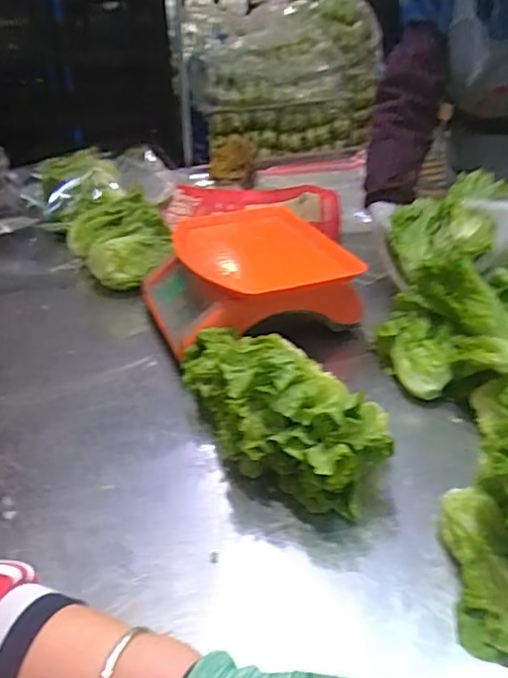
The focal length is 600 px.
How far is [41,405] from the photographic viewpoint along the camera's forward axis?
81.2 centimetres

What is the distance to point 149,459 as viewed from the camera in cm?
72.4

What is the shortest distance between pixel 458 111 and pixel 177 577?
968 mm

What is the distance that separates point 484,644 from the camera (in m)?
0.50

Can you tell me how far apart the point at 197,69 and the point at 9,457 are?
78.52 inches

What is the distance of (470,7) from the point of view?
41.95 inches

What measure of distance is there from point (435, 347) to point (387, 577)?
14.23 inches

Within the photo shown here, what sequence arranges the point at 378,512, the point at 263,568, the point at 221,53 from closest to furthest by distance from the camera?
1. the point at 263,568
2. the point at 378,512
3. the point at 221,53

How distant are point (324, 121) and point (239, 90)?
1.373ft

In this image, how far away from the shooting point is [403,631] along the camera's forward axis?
0.52 m

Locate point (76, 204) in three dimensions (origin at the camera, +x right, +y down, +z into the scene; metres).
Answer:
(-0.373, -0.282, 1.273)

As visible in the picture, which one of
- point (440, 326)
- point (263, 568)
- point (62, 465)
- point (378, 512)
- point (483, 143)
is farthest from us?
point (483, 143)

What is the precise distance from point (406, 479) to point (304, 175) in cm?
112.8

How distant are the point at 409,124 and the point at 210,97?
1349mm

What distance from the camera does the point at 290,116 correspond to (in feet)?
8.35

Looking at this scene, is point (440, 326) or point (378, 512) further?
point (440, 326)

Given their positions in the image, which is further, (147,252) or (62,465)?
(147,252)

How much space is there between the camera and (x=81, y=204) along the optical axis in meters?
1.27

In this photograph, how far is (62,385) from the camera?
854 mm

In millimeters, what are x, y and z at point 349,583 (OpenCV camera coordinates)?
(91, 233, 565)

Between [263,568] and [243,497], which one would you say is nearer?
[263,568]

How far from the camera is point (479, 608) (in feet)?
1.70

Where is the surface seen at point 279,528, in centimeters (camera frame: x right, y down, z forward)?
(2.7, 19.8, 62.0)
